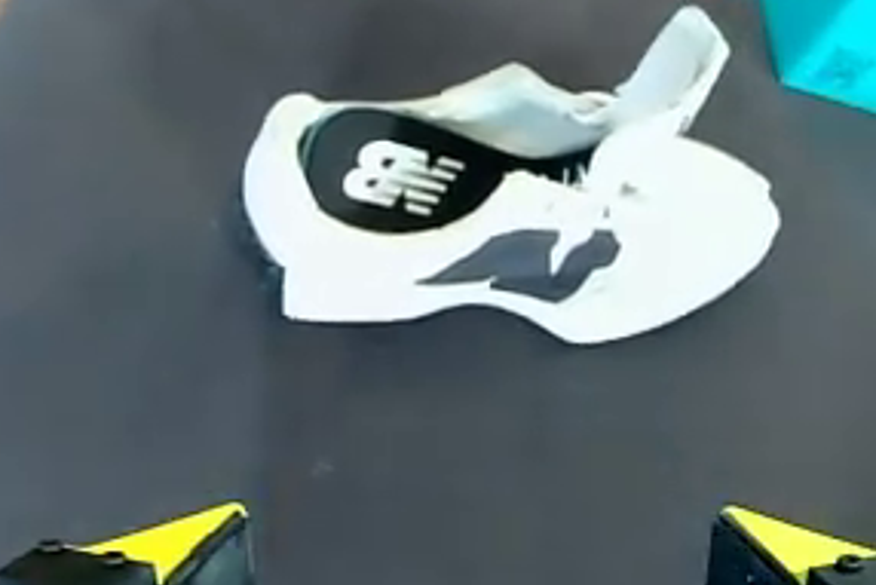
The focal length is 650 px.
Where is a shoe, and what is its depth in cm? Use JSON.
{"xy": [525, 197], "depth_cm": 26.3}
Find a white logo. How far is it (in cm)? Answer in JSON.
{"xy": [390, 176], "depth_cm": 28.9}
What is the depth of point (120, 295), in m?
0.329
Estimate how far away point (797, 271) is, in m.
0.394
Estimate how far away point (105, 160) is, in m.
0.357
